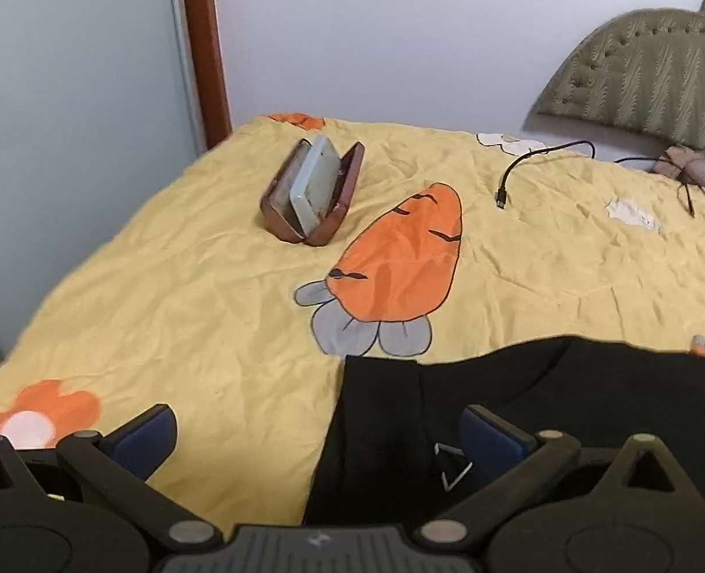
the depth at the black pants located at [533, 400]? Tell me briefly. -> Estimated at 21.8 cm.
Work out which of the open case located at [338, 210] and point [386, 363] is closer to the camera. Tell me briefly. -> Point [386, 363].
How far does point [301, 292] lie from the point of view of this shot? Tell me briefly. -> Around 30.1 cm.
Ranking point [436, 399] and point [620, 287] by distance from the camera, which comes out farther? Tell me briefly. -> point [620, 287]
